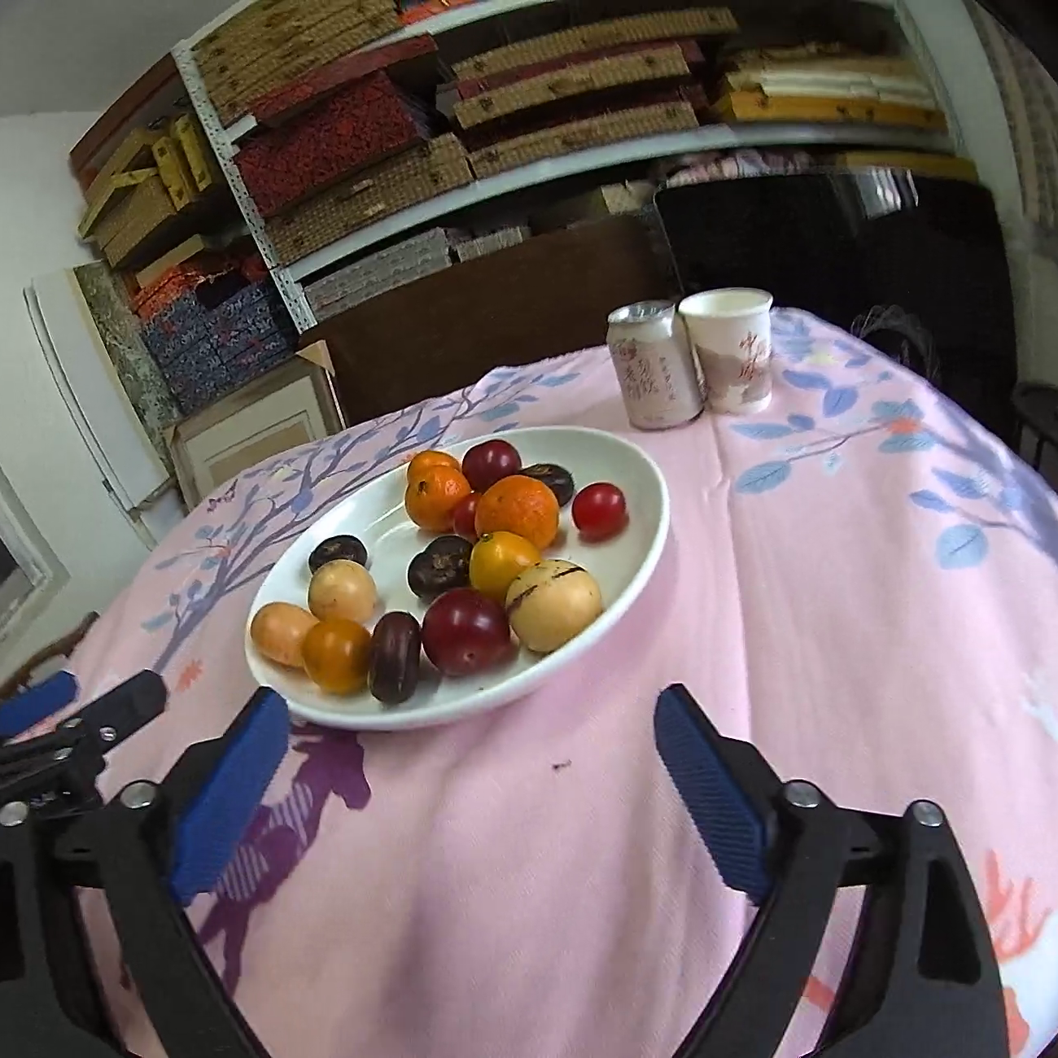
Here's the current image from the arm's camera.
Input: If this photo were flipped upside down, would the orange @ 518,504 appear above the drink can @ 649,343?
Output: Yes.
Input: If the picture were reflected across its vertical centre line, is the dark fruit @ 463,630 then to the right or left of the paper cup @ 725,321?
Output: Right.
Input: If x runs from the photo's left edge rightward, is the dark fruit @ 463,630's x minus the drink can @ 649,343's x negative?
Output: Yes.
